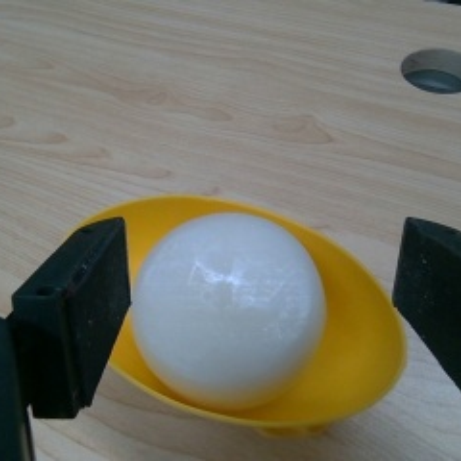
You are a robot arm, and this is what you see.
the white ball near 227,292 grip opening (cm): 6.2
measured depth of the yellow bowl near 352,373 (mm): 136
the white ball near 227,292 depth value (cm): 13.3
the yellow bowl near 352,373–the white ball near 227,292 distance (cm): 4.9
